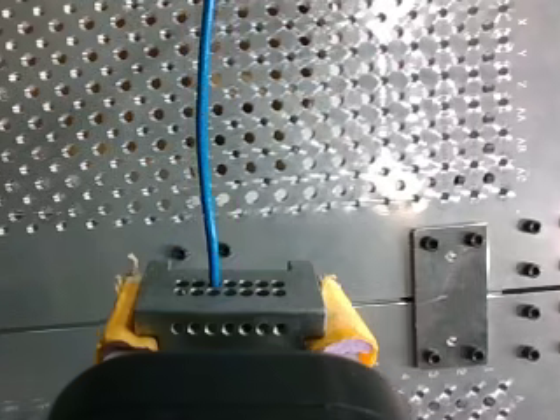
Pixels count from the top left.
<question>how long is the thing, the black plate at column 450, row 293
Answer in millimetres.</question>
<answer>98 millimetres</answer>
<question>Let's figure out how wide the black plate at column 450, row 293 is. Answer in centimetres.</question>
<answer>5.1 centimetres</answer>
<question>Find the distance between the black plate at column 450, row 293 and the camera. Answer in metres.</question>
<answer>0.362 metres</answer>
